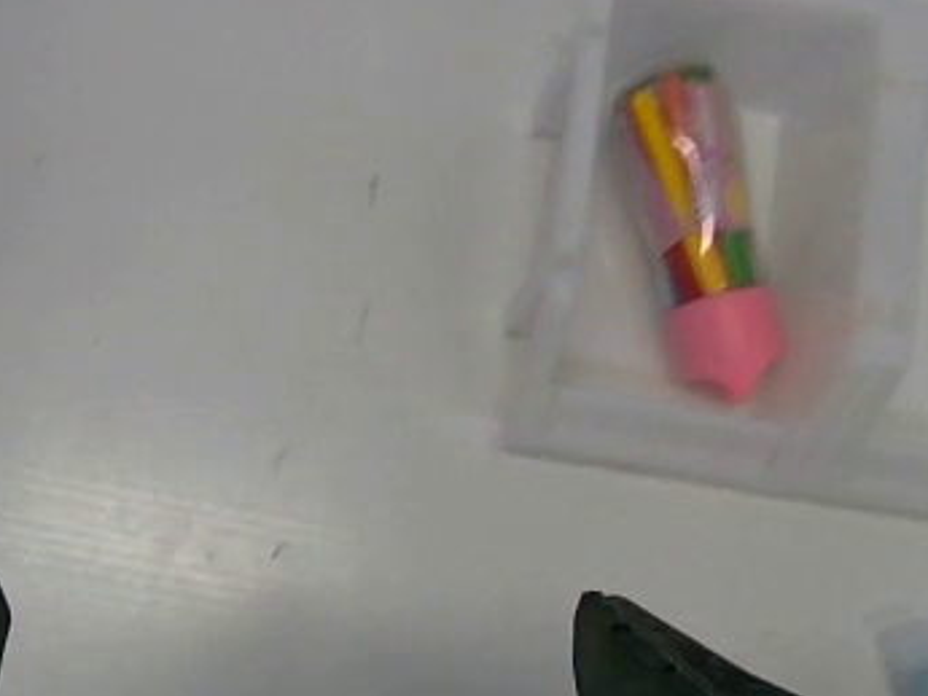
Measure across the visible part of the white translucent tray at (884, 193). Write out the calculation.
Real size ≈ 18.6 cm
Edges: (833, 501), (916, 2)
Size in pixels = √((916 - 833)² + (501 - 2)²) = 506 px
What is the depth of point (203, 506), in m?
0.426
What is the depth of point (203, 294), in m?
0.435
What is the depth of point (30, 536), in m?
0.422
